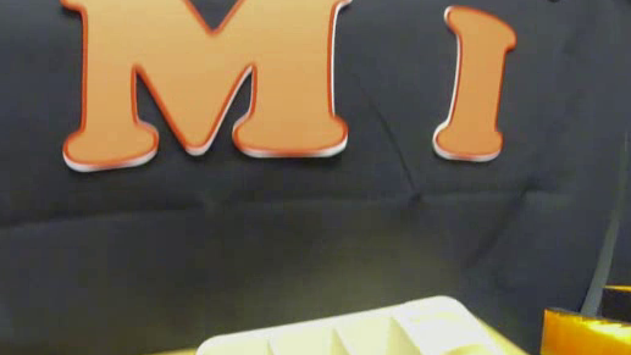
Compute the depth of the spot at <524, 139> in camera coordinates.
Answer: 71 cm
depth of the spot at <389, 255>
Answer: 69 cm
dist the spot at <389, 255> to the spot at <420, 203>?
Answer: 12 cm
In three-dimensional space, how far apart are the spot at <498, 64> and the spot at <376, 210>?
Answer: 38 cm
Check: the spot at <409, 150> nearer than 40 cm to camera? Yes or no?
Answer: no
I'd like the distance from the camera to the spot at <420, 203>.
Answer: 66 cm
